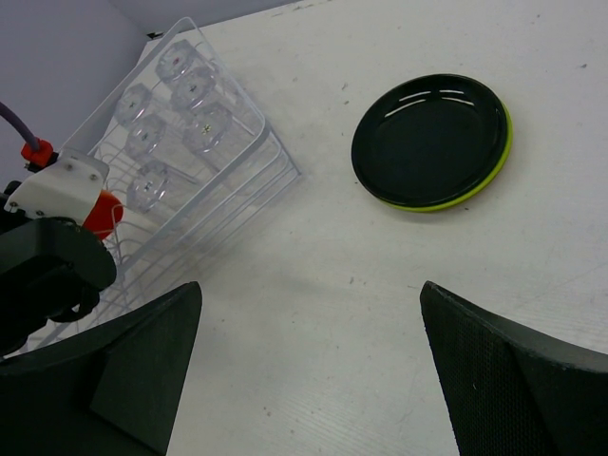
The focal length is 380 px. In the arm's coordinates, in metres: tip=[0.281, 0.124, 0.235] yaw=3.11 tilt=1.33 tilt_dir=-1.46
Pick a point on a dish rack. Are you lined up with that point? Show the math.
Dish rack: pixel (203, 194)
Spot straight below the gripper: (434, 344)
Error right in the picture ≈ -0.181 m
Error up in the picture ≈ 0.142 m
Picture right, in the arm's axes = (cos(yaw), sin(yaw)) = (cos(3.11), sin(3.11)) = (-1.000, 0.032)
Picture up, in the arm's axes = (-sin(yaw), cos(yaw)) = (-0.032, -1.000)
Move = error right · picture right + error up · picture up = -0.181 · (-1.000, 0.032) + 0.142 · (-0.032, -1.000) = (0.176, -0.148) m
Goal = tip + move = (0.281, 0.124) + (0.176, -0.148) = (0.457, -0.024) m
Length of the move = √(0.176² + (-0.148)²) = 0.230 m
Lined up (within 0.02 m)? 0.230 ≥ 0.02, so no
